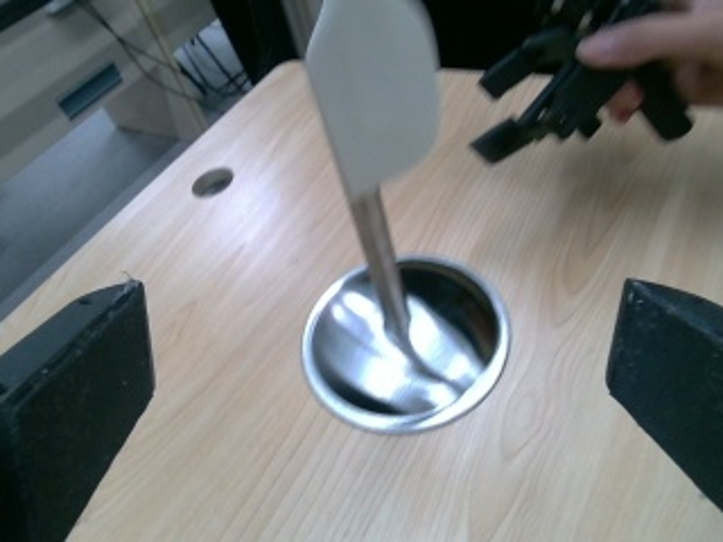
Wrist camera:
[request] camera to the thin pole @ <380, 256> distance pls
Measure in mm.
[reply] approximately 287 millimeters
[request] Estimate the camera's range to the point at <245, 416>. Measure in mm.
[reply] approximately 341 millimeters
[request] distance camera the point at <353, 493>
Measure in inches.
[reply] approximately 11.6 inches
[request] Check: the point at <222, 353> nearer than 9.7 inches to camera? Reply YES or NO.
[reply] NO
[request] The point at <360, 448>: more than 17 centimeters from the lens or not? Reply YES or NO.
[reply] YES
